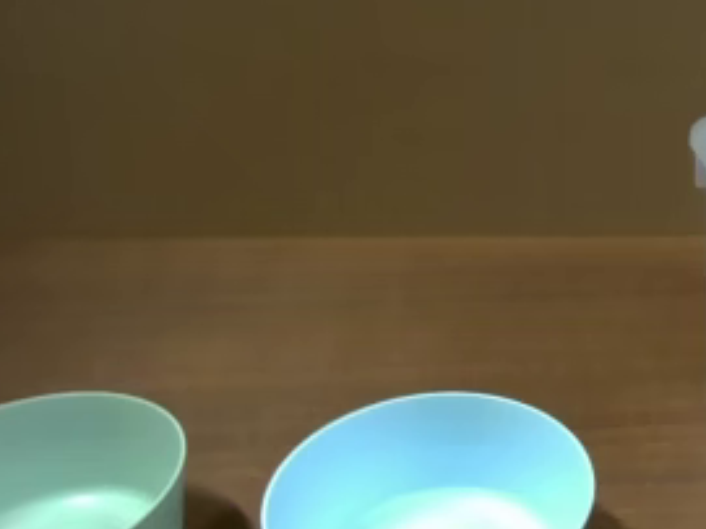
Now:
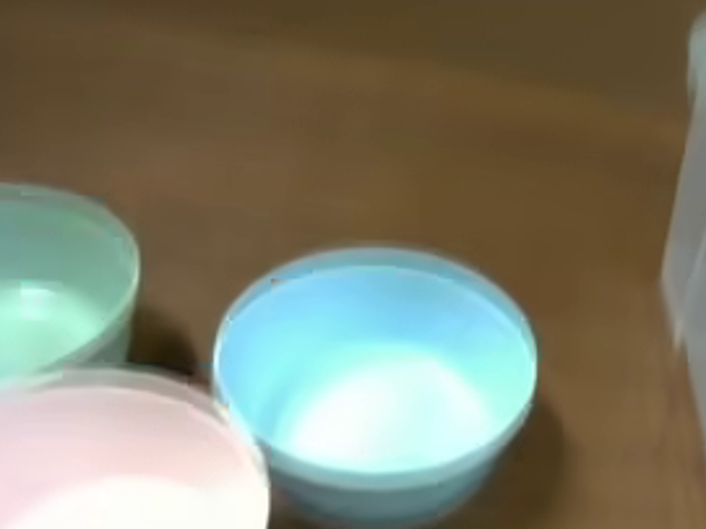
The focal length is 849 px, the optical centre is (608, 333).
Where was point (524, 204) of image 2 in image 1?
[563, 337]
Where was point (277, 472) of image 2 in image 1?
out of view
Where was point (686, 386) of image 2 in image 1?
out of view
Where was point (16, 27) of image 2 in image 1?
[75, 265]
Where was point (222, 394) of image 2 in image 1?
out of view
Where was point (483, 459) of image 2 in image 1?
out of view
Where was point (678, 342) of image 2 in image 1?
out of view
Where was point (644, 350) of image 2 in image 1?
out of view
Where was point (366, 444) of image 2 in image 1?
out of view
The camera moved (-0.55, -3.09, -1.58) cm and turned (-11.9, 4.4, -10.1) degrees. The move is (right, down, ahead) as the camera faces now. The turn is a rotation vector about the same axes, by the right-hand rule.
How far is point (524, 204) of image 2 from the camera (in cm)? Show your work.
Match in image 1: (563, 337)
Lens distortion: small
Without the rotation = (563, 337) rotated by (11.9, -4.4, 10.1) degrees = (511, 144)
Shift in y = 144 - 204 = -60 px
Pixels from centre = 144 - 333 = -189 px
Depth = (focal length · move down - pixels from centre · move ahead) / shift = (849 · (-3.09) - (-189) · (-1.58)) / (-60) = (-2623.41 - 298.62) / (-60) = -2922.03 / (-60) = 48.7 cm
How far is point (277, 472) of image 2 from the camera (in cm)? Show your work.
Match in image 1: out of view, so can't triangulate
Depth by eye ≈ 29.3 cm
